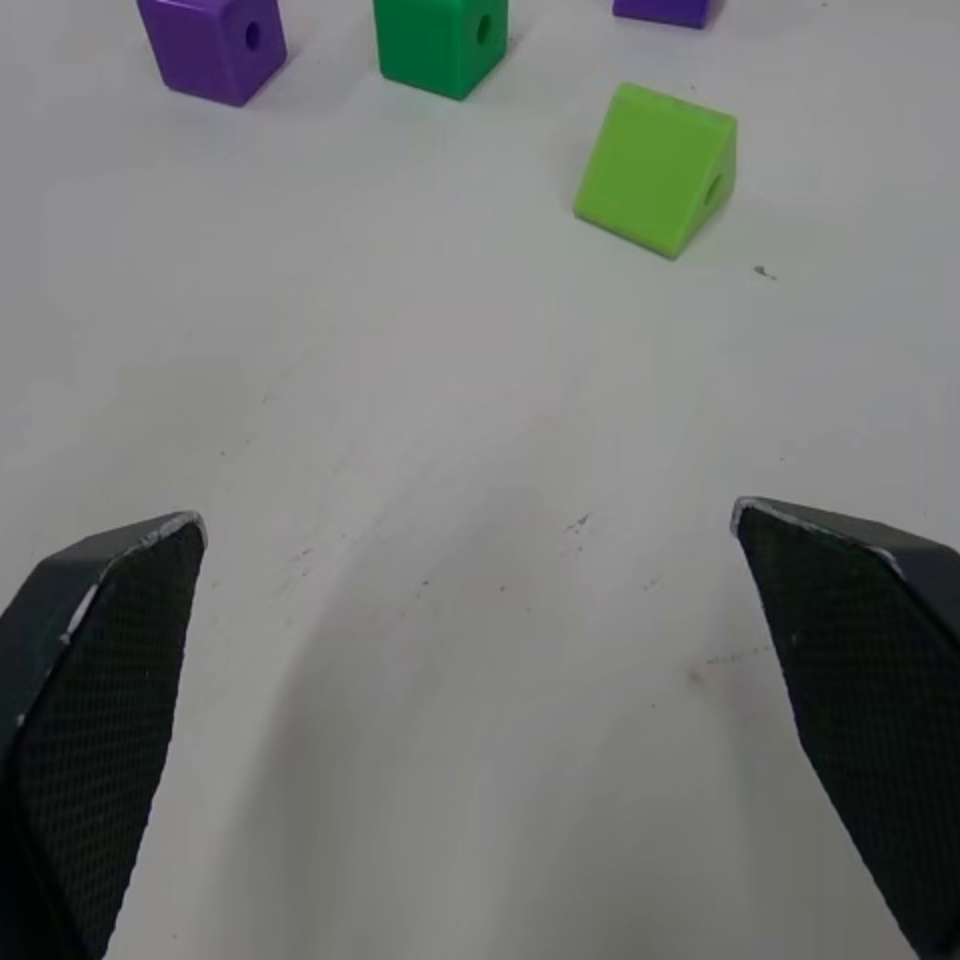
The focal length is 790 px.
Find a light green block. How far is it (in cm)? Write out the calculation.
Position in the image: (661, 175)
Edge pixels: (596, 146), (727, 197)
Size in the image = √((727 - 596)² + (197 - 146)²) = 141 px
Physical size ≈ 3.5 cm
Distance = focal length · physical size / size in the image = 790 · 3.5 / 141 = 19.6 cm
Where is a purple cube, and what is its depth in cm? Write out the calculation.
Position in the image: (221, 49)
Edge pixels: (155, 53), (285, 53)
Size in the image = 285 - 155 = 130 px
Physical size ≈ 4.0 cm
Distance = focal length · physical size / size in the image = 790 · 4.0 / 130 = 24.3 cm
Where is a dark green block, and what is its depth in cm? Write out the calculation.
Position in the image: (439, 45)
Edge pixels: (379, 50), (505, 50)
Size in the image = 505 - 379 = 126 px
Physical size ≈ 3.8 cm
Distance = focal length · physical size / size in the image = 790 · 3.8 / 126 = 23.8 cm
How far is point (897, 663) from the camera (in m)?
0.070
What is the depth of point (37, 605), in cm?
6.9
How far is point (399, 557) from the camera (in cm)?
15.0
